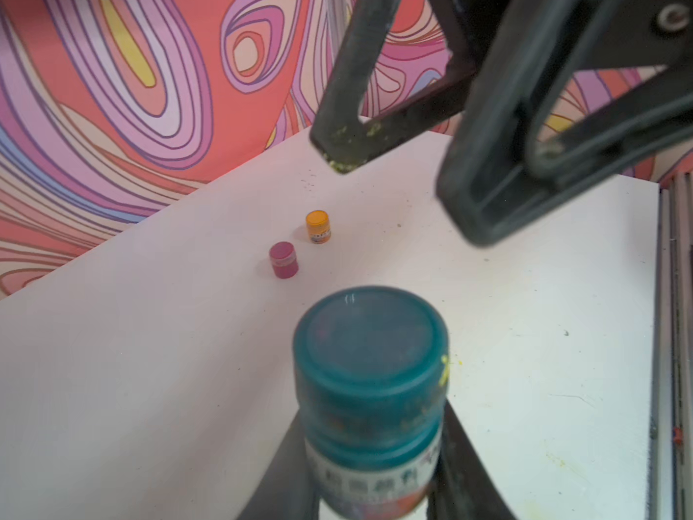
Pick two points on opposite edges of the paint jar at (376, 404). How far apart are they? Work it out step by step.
Actual size ~ 2.8 cm
Opposite edges: (299, 410), (445, 399)
Apparent size = sqrt((445 - 299)**2 + (410 - 399)**2) = 146 px
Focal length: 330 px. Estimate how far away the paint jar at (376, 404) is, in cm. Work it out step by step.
Distance = focal length * actual size / apparent size = 330 * 2.8 / 146 = 6.3 cm
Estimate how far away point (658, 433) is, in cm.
28.4
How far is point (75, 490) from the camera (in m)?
0.274
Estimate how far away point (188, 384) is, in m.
0.335
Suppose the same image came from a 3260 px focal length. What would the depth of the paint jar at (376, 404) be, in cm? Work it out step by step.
Distance = focal length * actual size / apparent size = 3260 * 2.8 / 146 = 62.5 cm
